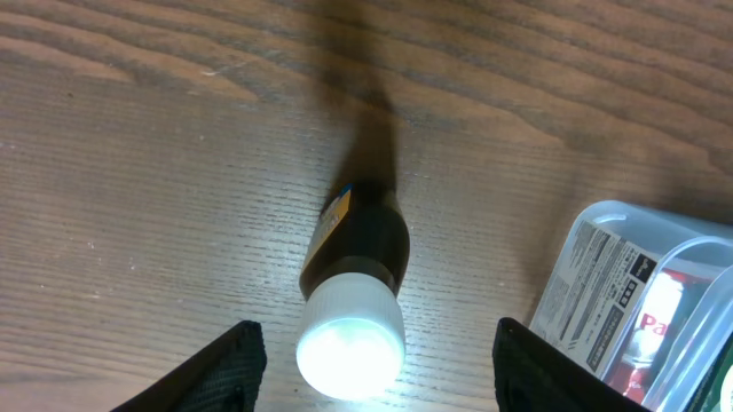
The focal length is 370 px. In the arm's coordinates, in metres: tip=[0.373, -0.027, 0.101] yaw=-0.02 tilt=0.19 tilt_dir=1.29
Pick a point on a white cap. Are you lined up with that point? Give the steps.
White cap: at (349, 356)
Spot straight below the gripper: (365, 338)
Error right in the image ≈ -0.004 m
Error up in the image ≈ -0.004 m
Image right, in the arm's axes = (cos(yaw), sin(yaw)) = (cos(-0.02), sin(-0.02)) = (1.000, -0.020)
Image up, in the arm's axes = (-sin(yaw), cos(yaw)) = (0.020, 1.000)
Move = error right × image right + error up × image up = -0.004 × (1.000, -0.020) + (-0.004) × (0.020, 1.000) = (-0.004, -0.004) m
Goal = tip + move = (0.373, -0.027) + (-0.004, -0.004) = (0.369, -0.031) m
Distance to move = √((-0.004)² + (-0.004)²) = 0.006 m
Lined up (within 0.02 m)? 0.006 < 0.02, so yes
